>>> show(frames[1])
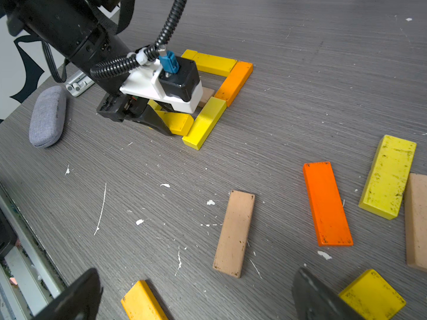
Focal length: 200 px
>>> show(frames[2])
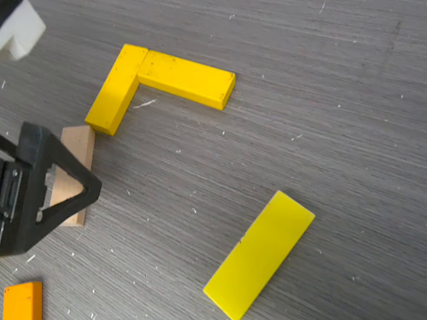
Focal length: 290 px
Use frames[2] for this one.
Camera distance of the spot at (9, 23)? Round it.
0.15 meters
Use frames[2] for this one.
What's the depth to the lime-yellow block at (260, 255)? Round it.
0.21 meters
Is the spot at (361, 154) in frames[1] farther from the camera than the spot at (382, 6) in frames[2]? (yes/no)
no
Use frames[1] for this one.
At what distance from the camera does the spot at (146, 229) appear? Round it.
0.27 meters
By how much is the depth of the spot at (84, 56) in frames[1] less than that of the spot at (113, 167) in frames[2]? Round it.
0.06 meters
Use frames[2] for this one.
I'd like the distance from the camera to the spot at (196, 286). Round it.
0.22 meters
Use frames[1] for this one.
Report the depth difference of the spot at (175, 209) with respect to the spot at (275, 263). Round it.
0.05 meters
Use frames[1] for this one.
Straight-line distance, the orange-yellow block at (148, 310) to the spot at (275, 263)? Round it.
0.15 meters
